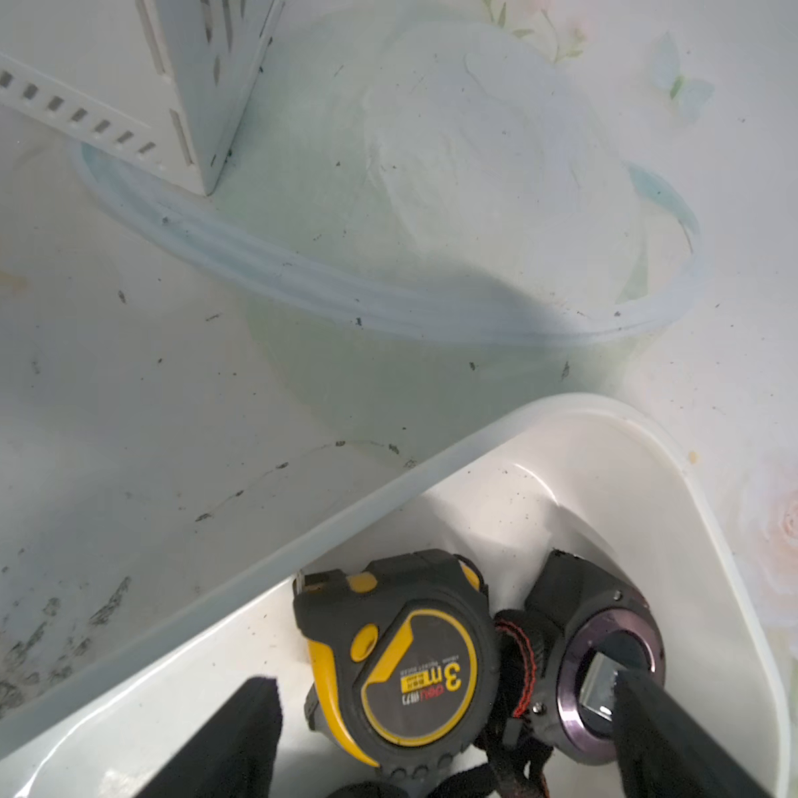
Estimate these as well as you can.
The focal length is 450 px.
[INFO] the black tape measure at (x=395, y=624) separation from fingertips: 2 inches
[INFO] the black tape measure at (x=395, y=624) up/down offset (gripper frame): down 1 inch
